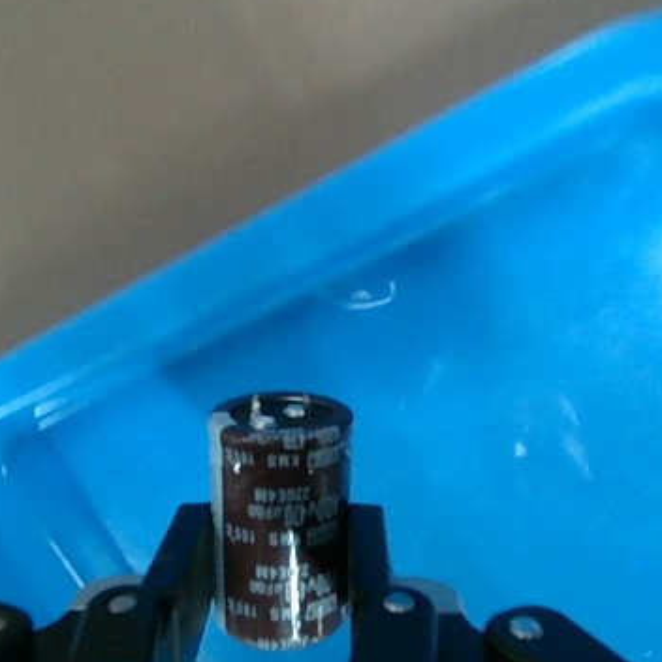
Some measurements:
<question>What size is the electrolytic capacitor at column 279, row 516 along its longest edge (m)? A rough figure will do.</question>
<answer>Roughly 0.05 metres at its longest.</answer>
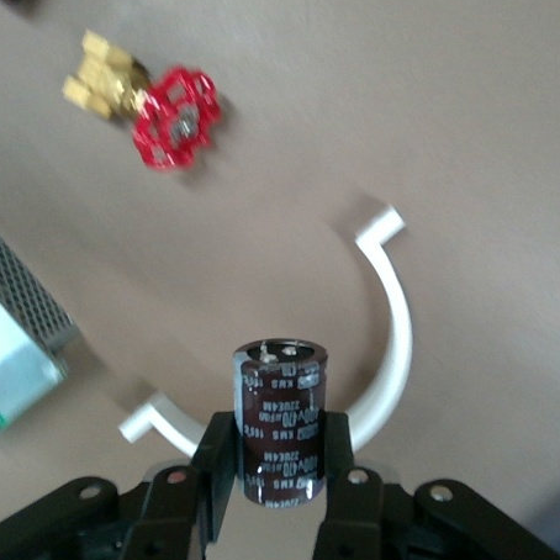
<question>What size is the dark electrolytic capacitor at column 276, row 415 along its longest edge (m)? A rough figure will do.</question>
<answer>Roughly 0.05 metres at its longest.</answer>
